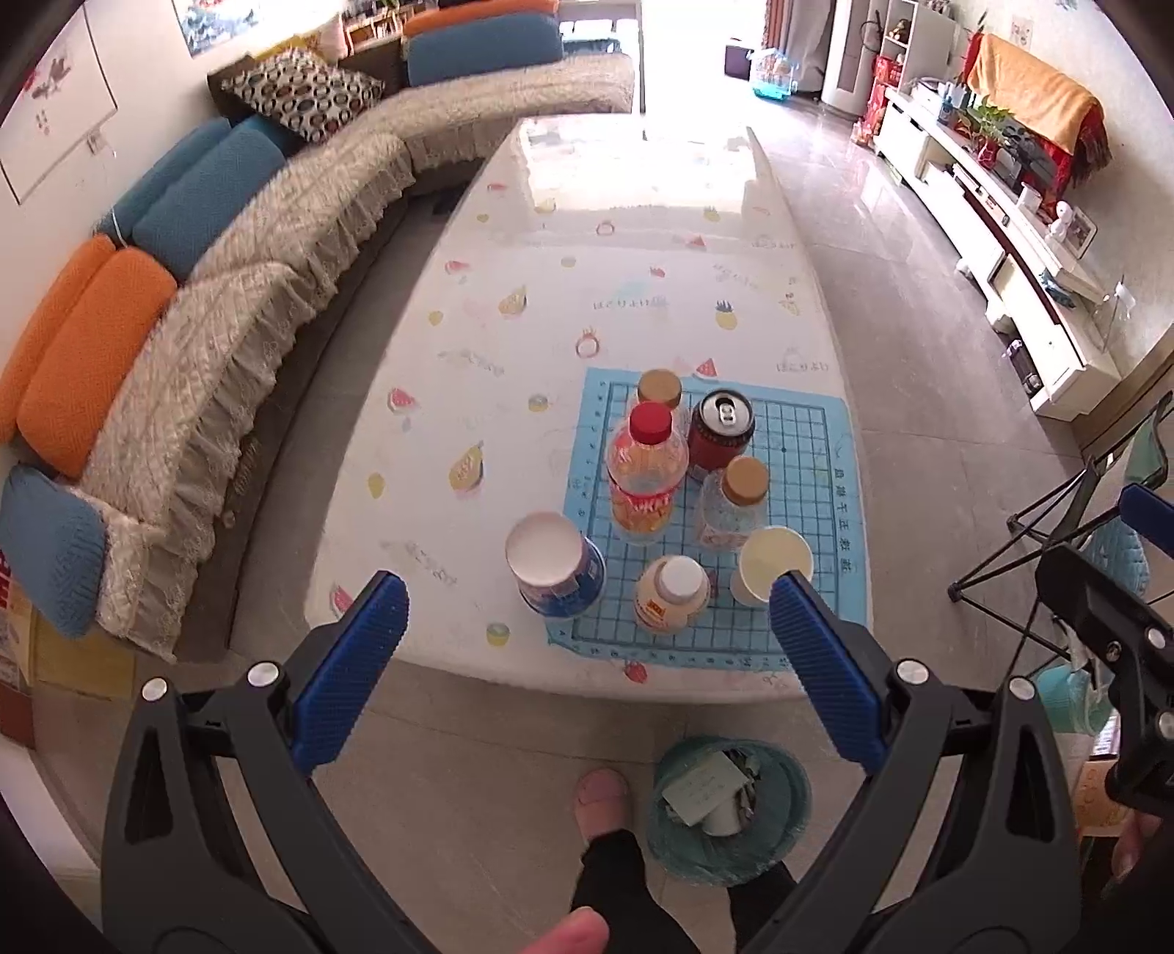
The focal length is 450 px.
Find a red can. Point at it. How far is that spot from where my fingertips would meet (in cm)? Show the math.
Where the fingertips would meet: at (588, 577), depth ≈ 13.1 cm
Red can: at (723, 437), depth ≈ 41.3 cm
Ahead = object depth − fingertip depth = 41.3 − 13.1 = 28.2 cm
Right of the fingertips ≈ 12.7 cm
Down from the fingertips ≈ -5.5 cm
Total distance = √(ahead² + right² + down²) = √(28.2² + 12.7² + (-5.5)²) = 31.4 cm
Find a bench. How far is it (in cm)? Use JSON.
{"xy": [646, 243], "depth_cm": 71.8}
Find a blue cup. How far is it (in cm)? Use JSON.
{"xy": [555, 569], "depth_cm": 36.8}
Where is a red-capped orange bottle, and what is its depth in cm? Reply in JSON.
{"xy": [646, 478], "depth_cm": 34.2}
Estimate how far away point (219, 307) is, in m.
0.822
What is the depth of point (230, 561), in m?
0.864
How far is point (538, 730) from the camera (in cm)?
77.9
